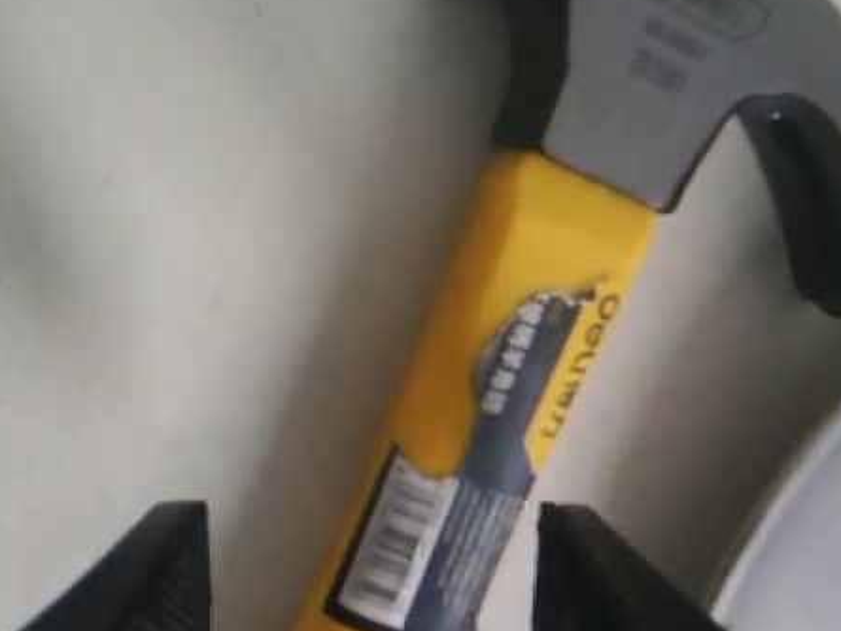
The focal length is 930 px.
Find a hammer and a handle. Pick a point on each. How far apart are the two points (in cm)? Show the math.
Hammer: pixel (662, 25), depth ≈ 12.1 cm
Handle: pixel (552, 252), depth ≈ 12.7 cm
Offset across the image ≈ 3.2 cm
Depth offset = 12.7 − 12.1 = 0.6 cm
Distance = √(offset across the image² + depth offset²) = √(3.2² + 0.6²) = 3.3 cm
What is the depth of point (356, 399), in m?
0.144
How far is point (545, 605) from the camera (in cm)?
11.3
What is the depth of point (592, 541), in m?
0.104
